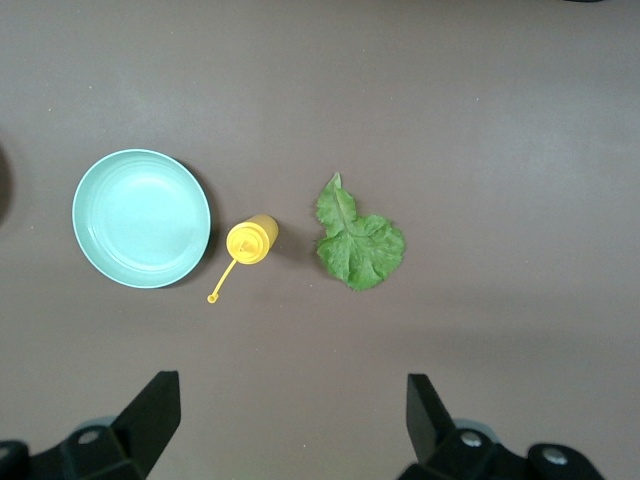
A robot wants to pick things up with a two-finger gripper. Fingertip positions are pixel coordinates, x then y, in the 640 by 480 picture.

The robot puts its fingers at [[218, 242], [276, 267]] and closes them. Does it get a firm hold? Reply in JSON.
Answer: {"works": true}

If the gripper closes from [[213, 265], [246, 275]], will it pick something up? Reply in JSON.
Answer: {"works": true}

